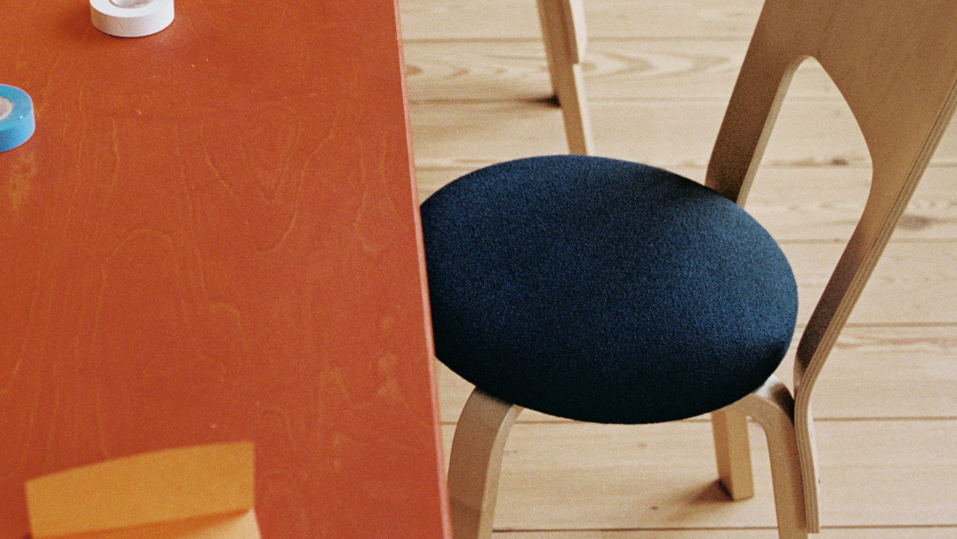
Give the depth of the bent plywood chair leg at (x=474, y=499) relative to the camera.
Somewhere near 146 cm.

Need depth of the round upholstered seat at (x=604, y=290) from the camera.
Somewhere near 144 cm.

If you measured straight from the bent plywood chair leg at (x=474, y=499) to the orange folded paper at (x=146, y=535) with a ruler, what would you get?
Estimated: 50 cm.

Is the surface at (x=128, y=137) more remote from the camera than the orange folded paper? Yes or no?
yes

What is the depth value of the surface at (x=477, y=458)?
Somewhere near 144 cm.

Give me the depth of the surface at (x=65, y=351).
The surface at (x=65, y=351) sits about 110 cm away.

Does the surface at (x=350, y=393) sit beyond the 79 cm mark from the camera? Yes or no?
yes

